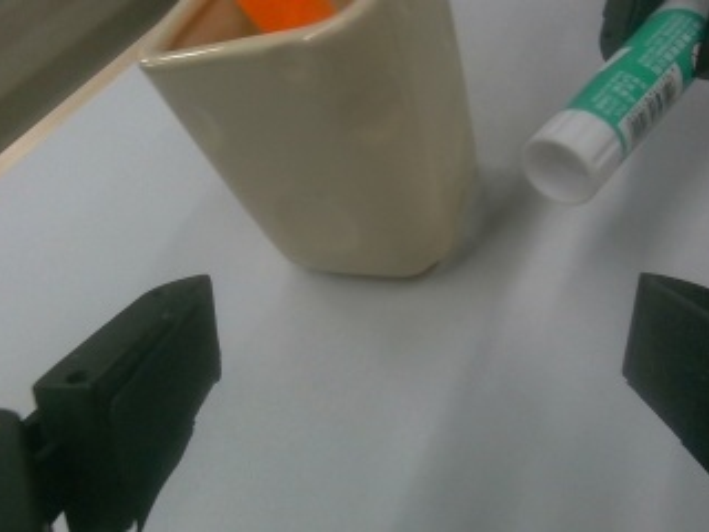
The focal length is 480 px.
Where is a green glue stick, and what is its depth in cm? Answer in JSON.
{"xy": [588, 138], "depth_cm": 13.4}
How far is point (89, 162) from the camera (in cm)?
34.5
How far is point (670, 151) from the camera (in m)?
0.20
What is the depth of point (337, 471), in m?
0.16
